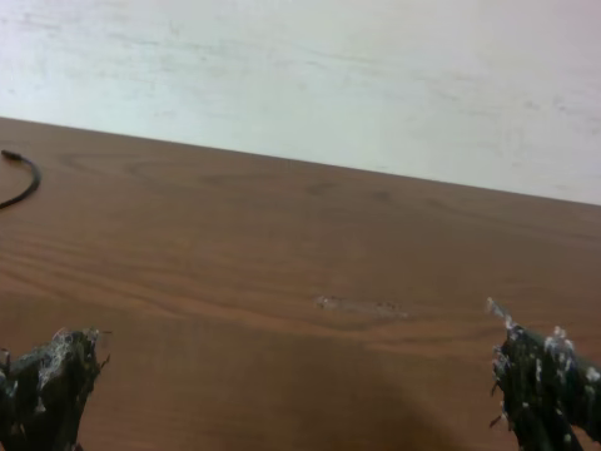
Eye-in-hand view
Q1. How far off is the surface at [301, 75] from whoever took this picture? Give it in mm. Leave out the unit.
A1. 531

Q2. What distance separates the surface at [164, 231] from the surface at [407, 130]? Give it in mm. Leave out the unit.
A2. 350

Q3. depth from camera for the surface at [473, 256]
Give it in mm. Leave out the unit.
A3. 447

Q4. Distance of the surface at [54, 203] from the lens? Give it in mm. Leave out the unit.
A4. 424

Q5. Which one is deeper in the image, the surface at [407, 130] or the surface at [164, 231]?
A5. surface at [407, 130]

